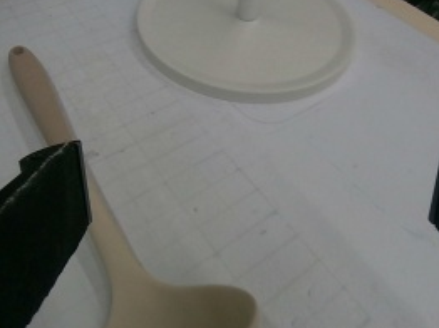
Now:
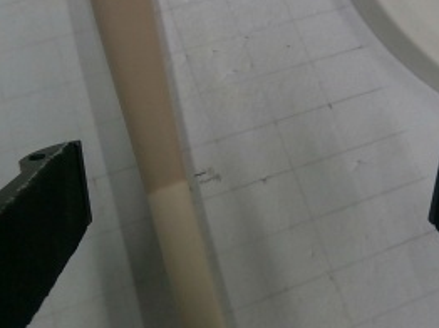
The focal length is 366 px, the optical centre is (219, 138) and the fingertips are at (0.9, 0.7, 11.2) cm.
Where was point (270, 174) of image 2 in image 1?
[125, 147]
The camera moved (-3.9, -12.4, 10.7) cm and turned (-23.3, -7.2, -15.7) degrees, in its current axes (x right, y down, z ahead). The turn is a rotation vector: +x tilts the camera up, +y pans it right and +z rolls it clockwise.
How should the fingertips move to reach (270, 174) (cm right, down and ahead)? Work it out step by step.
Same point in image 1: (125, 147)
Lens distortion: small
Corrected for the turn = (125, 147) rotated by (23.3, 7.2, 15.7) degrees = (189, -28)
Disparity in y = -28 − 174 = -202 px
Pixels from centre = -28 − 138 = -166 px
Depth = (focal length × move down − pixels from centre × move ahead) ÷ disparity = (366 × (-12.4) − (-166) × 10.7) ÷ (-202) = (-4538.4 − (-1776.2)) ÷ (-202) = -2762.2 ÷ (-202) = 13.7 cm
Right of the camera = (x − centre x) × depth ÷ focal length = (270 − 219) × 13.7 ÷ 366 = 1.9 cm
Down from the camera = (y − centre y) × depth ÷ focal length = (174 − 138) × 13.7 ÷ 366 = 1.3 cm
From the fingertips = (right, down, depth) − fingertips = (1.9, 1.3, 13.7) − (0.9, 0.7, 11.2) = (1.0, 0.6, 2.5) cm
If I closed now, would that point be between the fingertips? no
